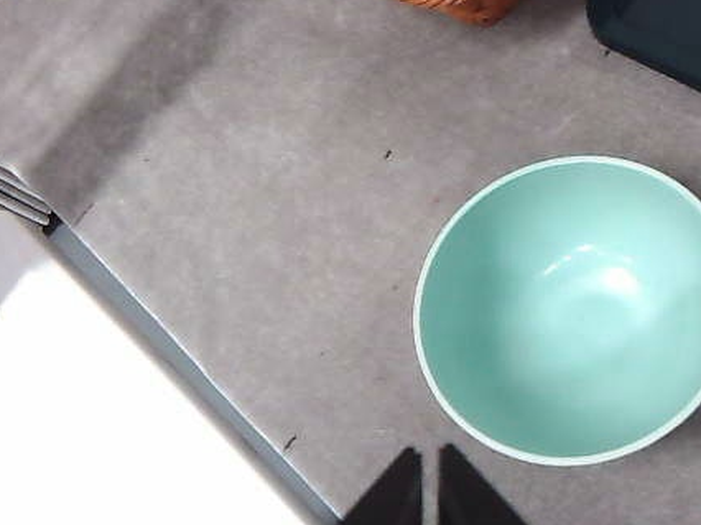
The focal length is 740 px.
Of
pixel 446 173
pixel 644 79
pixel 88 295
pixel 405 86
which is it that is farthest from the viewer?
pixel 88 295

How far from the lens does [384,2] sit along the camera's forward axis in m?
0.441

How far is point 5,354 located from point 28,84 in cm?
21.0

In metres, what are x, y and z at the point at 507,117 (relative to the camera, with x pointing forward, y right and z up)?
(0.374, 0.080, 0.074)

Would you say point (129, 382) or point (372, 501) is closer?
point (372, 501)

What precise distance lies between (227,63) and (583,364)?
302mm

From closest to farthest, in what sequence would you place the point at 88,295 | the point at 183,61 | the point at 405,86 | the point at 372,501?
1. the point at 372,501
2. the point at 405,86
3. the point at 88,295
4. the point at 183,61

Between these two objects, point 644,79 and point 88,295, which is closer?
point 644,79

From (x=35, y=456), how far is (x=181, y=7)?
303mm

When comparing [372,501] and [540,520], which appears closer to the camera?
[372,501]

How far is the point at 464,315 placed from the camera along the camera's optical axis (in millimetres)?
316

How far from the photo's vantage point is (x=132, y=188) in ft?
1.592

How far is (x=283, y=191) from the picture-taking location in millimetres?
426

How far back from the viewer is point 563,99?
36.2cm

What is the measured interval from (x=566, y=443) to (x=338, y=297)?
0.501ft

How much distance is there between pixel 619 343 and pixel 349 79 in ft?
0.723

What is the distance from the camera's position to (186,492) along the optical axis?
0.384 metres

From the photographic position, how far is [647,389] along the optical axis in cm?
28.1

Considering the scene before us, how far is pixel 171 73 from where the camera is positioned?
1.662 feet

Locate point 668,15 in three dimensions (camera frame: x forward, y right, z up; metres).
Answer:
(0.348, 0.152, 0.118)

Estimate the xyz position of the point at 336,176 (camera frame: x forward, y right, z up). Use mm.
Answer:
(412, -7, 47)

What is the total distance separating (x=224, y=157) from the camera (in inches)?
18.01

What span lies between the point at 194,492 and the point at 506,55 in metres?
0.276
